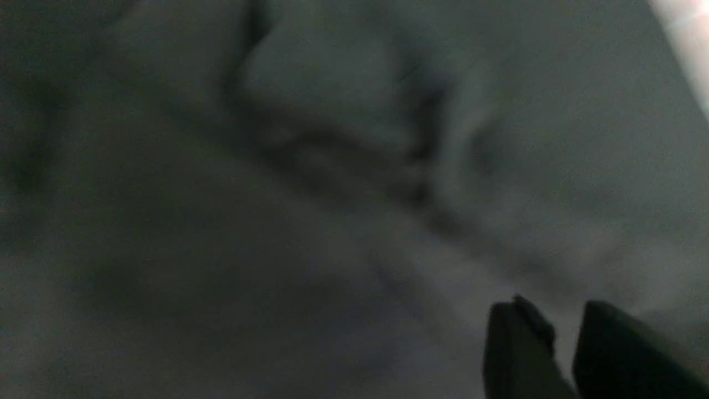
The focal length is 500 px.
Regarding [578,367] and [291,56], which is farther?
[291,56]

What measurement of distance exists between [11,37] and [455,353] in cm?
21.5

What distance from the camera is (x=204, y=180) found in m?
0.201

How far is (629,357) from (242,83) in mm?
172

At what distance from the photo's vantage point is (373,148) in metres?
0.217

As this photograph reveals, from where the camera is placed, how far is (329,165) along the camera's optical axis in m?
0.212

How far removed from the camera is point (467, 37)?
237 mm

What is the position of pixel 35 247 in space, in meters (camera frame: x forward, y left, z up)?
(0.189, 0.124, -0.015)

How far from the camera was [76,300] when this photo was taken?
19.0 centimetres

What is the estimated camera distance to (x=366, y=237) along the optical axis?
21.0 centimetres

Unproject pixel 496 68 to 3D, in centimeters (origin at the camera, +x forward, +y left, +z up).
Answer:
(23.8, -6.2, 6.6)

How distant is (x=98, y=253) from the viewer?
0.193m

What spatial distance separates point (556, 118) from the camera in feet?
0.784

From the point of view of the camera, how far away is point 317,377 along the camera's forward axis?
0.658 feet

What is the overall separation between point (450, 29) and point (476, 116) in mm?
42

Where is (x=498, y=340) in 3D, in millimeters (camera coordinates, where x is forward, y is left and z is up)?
(96, -25, -25)

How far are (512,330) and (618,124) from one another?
7.45 inches

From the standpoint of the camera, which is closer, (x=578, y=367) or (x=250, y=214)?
(x=578, y=367)

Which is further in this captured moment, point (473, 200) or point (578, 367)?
point (473, 200)

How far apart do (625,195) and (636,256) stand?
29 millimetres

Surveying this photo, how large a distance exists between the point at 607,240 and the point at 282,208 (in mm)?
148
